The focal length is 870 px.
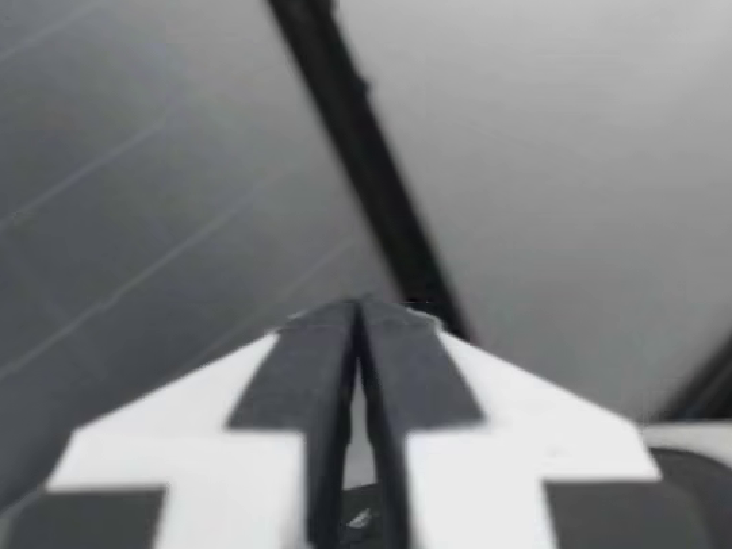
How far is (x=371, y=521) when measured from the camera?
0.770ft

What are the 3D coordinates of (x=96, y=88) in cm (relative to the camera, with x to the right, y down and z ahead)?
(-9.8, -6.8, 31.6)

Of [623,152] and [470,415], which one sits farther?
[623,152]

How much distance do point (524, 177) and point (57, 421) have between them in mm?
259

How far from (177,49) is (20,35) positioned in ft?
0.194

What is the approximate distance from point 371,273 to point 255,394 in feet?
1.118

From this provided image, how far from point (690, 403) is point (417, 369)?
1.865 feet

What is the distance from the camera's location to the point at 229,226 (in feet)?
1.193

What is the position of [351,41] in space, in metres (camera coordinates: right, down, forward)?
(-0.006, -0.102, 0.375)

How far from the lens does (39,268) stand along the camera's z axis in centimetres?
31.7

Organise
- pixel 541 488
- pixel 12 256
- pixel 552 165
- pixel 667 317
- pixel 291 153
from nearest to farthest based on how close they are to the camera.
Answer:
pixel 541 488
pixel 12 256
pixel 291 153
pixel 552 165
pixel 667 317

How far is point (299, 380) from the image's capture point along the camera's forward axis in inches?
3.23

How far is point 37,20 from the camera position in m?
0.298

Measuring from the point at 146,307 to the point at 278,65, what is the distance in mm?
114

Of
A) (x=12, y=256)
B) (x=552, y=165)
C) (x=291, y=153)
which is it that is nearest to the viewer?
(x=12, y=256)

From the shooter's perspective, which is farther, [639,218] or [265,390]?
[639,218]

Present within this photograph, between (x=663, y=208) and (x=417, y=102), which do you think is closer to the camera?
(x=417, y=102)

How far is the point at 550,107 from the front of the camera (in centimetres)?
45.1

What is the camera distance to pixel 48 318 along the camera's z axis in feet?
1.062

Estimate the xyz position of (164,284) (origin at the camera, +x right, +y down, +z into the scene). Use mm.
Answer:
(-82, 4, 352)

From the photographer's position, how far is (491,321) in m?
0.475

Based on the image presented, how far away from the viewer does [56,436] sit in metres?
0.338

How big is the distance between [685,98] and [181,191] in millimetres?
320
